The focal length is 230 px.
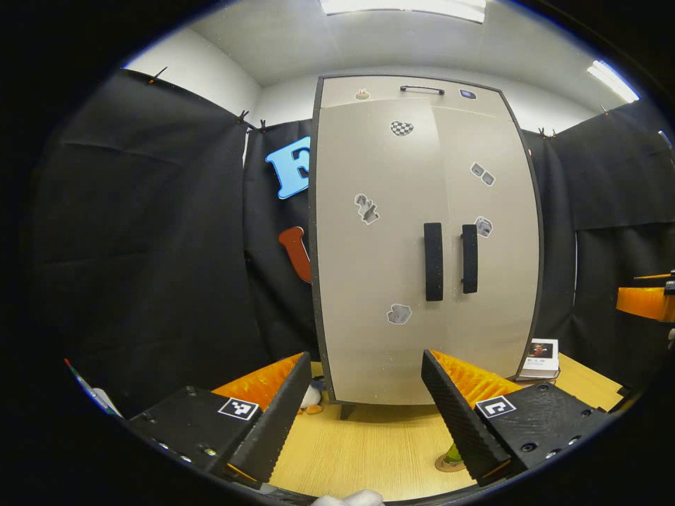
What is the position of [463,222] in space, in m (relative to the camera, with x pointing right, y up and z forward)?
(0.232, 0.067, 0.372)

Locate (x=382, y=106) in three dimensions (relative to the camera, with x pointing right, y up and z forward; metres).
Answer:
(0.080, 0.361, 0.386)

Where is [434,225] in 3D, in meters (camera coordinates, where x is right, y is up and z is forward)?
(0.166, 0.055, 0.367)

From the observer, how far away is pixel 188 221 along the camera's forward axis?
717mm

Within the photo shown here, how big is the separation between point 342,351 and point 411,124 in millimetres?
551

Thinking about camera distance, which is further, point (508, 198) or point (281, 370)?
point (508, 198)

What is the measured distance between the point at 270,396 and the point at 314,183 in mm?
419

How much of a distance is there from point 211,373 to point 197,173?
0.921 m

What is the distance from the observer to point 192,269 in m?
0.738

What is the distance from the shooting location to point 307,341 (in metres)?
1.154

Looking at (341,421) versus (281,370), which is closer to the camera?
(281,370)

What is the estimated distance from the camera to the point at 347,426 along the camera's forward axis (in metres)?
0.447

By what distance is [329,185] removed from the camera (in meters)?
0.421

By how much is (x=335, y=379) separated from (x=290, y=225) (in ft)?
2.686

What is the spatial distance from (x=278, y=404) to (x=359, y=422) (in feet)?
1.968

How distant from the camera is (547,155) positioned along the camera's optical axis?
0.708 meters

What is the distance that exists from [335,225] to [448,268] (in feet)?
0.744

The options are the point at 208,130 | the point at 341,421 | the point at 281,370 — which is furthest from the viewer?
the point at 208,130

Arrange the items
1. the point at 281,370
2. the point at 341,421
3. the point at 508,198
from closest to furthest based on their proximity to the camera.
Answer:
the point at 281,370
the point at 508,198
the point at 341,421

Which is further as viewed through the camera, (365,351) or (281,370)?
(365,351)

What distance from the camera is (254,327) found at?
109.7 centimetres

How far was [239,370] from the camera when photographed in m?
0.903

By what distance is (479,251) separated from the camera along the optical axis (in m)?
0.371
